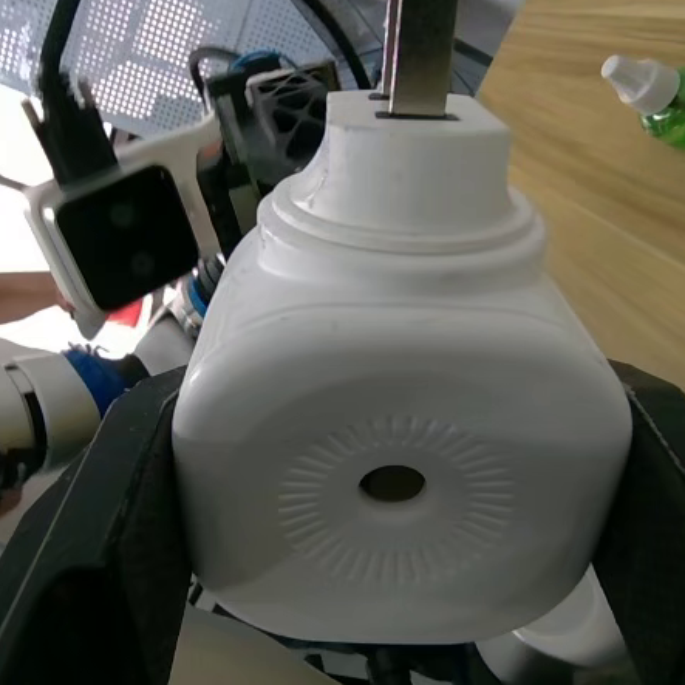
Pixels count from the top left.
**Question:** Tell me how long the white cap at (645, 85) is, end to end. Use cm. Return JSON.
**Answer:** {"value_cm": 4.5}

